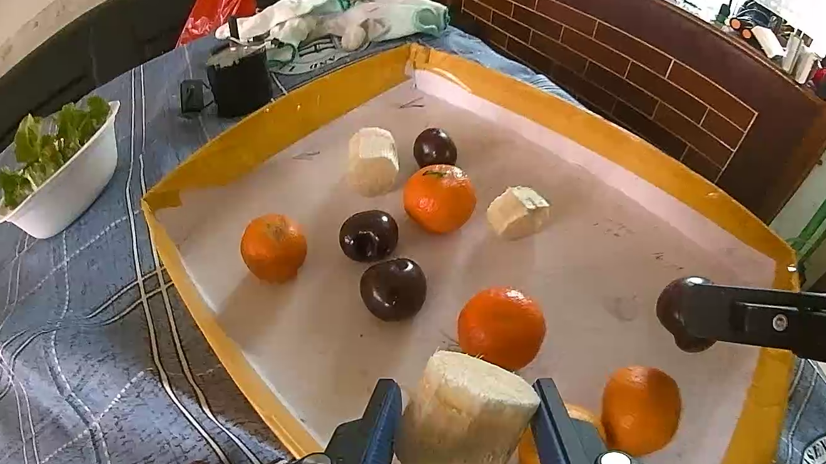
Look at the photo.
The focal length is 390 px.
Q: Is the 80 millimetres opening of the gripper too small for the orange at (437, 196)? Reply YES or NO.
A: NO.
Q: The orange at (437, 196) is fixed. To meet it, should the red bag at (208, 12) go farther from the camera or closer to the camera? Reply with one of those two words.
A: Closer.
Q: The orange at (437, 196): which way does the yellow-rimmed tray at (636, 221) have to move to get there, right or left?
A: Left.
